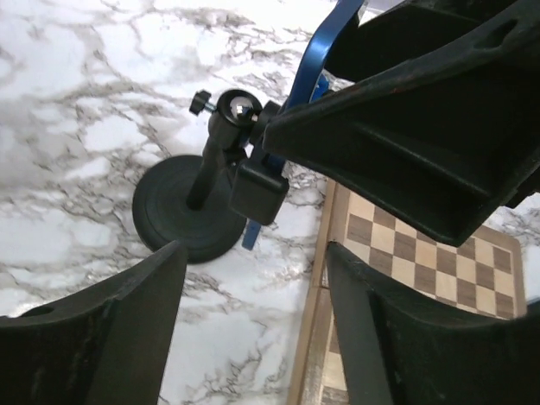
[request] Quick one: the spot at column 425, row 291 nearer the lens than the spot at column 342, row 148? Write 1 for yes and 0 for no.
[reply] 0
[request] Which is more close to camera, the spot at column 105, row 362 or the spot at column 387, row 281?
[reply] the spot at column 105, row 362
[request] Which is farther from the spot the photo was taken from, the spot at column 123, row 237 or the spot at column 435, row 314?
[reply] the spot at column 123, row 237
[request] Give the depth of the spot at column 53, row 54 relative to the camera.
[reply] approx. 345 mm
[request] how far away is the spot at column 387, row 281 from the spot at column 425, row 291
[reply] approx. 323 mm
